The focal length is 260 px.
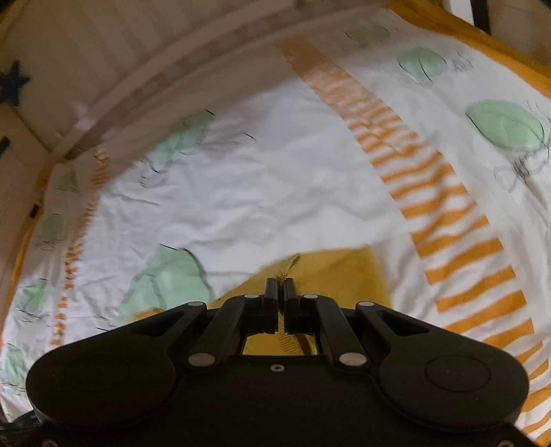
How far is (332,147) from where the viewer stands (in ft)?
1.213

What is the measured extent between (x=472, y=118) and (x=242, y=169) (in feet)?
1.311

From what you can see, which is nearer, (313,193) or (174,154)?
(313,193)

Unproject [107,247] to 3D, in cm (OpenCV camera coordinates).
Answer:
(-41.7, 4.9, 52.4)

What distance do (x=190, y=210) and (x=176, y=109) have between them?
51.4cm

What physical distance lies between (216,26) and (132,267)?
0.792 m

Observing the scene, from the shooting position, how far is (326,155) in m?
0.369

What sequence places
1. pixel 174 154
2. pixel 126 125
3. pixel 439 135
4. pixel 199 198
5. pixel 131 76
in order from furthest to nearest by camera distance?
pixel 126 125
pixel 131 76
pixel 174 154
pixel 199 198
pixel 439 135

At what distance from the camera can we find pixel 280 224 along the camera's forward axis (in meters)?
0.336

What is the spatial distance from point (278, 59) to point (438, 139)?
55.8 cm

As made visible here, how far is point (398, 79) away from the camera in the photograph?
406 millimetres

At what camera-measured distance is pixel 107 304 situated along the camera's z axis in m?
0.422

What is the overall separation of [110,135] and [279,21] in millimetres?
808

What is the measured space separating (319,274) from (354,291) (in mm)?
44

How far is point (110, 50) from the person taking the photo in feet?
2.173

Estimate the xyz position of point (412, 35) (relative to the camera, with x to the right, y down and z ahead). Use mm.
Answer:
(356, -512, 476)

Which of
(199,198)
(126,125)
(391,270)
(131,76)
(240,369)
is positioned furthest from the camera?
(126,125)

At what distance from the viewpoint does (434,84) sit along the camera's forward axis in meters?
0.360

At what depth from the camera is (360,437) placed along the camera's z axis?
3.3cm

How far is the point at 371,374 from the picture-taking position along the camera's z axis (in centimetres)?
5.2

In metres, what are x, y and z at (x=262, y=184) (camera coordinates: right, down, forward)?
(-0.026, -0.066, 0.398)

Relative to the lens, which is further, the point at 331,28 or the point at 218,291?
the point at 331,28

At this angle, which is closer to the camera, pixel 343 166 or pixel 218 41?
pixel 343 166
